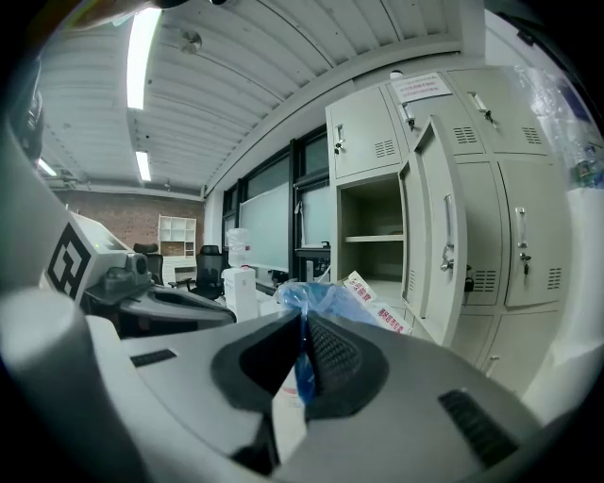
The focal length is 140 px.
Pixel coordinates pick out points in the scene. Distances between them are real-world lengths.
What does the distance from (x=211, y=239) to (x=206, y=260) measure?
4.532 feet

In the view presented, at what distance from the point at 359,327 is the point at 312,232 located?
1.554 meters

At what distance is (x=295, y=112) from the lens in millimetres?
1354

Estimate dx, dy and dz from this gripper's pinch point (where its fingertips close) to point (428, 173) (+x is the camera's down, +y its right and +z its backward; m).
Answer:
(-0.207, 0.285, -0.136)

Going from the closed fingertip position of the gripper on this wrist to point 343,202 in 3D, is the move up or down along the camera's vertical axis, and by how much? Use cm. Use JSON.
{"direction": "up", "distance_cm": 22.6}

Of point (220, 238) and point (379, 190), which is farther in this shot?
point (220, 238)

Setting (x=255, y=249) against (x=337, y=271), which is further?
(x=255, y=249)

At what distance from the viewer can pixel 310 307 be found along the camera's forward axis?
4.66 inches

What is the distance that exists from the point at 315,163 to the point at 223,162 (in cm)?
233.1

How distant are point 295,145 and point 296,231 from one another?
122.7 cm

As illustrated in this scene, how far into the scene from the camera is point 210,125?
5.207ft

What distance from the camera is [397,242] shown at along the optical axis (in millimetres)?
755

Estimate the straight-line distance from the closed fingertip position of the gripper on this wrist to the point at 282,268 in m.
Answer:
1.875

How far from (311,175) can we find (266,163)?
123.6 centimetres

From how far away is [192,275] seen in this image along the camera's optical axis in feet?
11.301

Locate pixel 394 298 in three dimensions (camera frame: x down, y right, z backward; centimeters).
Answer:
(19.2, 29.9, -41.7)

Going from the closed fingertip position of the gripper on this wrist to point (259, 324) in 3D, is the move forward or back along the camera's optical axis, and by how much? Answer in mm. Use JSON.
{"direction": "back", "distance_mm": 29}

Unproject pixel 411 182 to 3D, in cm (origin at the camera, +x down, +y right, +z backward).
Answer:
(-17.0, 30.5, -34.0)

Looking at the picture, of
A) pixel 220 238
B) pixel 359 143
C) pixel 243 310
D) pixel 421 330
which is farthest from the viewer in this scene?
pixel 220 238

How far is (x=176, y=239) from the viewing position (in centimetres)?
330.3

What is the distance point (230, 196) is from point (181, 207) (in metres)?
1.718

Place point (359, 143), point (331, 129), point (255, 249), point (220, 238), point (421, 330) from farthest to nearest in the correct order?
1. point (220, 238)
2. point (255, 249)
3. point (331, 129)
4. point (359, 143)
5. point (421, 330)

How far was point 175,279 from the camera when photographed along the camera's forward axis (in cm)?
306.2

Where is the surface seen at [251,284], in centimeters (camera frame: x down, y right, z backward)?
(50.6, -62.8, -158.4)

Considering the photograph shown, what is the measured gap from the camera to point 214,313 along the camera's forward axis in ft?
0.368

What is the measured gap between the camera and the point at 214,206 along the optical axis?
3331mm
